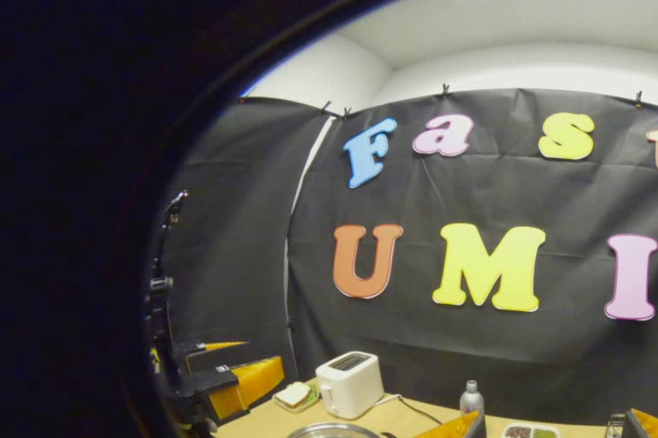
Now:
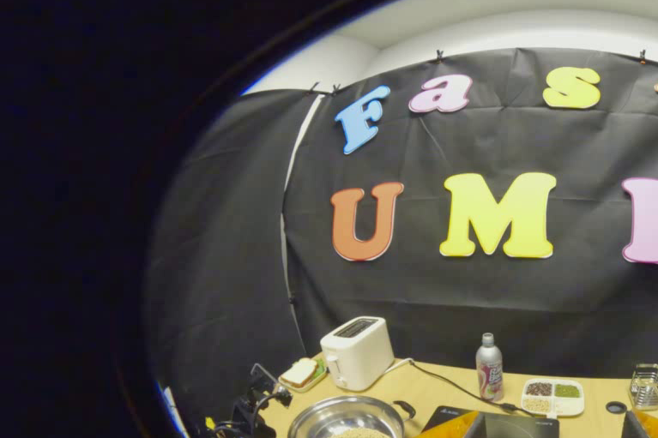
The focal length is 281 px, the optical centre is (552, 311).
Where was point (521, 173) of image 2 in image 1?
[512, 227]
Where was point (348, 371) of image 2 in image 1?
[340, 400]
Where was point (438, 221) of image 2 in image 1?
[433, 268]
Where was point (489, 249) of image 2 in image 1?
[479, 300]
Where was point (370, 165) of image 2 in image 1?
[372, 204]
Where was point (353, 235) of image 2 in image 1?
[352, 272]
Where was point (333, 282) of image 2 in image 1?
[331, 314]
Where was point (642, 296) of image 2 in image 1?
[622, 349]
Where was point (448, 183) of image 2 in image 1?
[444, 231]
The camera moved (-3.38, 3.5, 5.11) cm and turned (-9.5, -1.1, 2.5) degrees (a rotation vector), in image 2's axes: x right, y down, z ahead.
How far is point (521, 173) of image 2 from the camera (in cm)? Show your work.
In image 1: (512, 227)
Lens distortion: too large to triangulate
Depth by eye ≈ 77.4 cm
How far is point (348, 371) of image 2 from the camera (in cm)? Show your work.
In image 1: (340, 400)
Lens distortion: too large to triangulate
Depth by eye ≈ 58.8 cm
